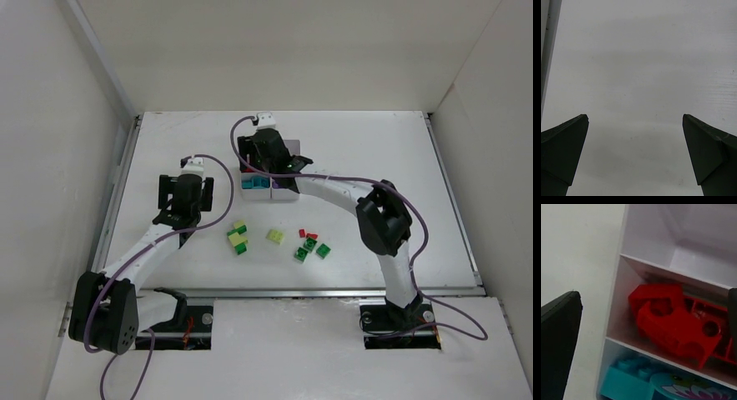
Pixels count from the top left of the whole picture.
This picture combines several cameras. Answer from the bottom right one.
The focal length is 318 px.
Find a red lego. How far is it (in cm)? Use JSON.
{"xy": [679, 319], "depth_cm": 19.3}
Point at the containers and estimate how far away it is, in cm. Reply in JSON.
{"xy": [721, 226], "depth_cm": 22.0}
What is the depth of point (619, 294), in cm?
19.6
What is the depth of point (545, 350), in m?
0.105
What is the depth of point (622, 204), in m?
0.315
